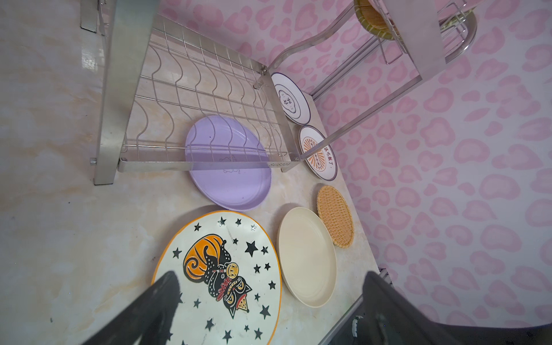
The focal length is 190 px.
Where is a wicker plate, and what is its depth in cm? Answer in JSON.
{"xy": [334, 213], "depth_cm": 60.2}
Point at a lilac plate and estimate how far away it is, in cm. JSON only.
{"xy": [236, 188], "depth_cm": 40.0}
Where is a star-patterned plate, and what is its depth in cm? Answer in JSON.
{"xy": [219, 254], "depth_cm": 32.0}
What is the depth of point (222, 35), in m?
0.55
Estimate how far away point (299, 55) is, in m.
0.69
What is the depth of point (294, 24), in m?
0.58
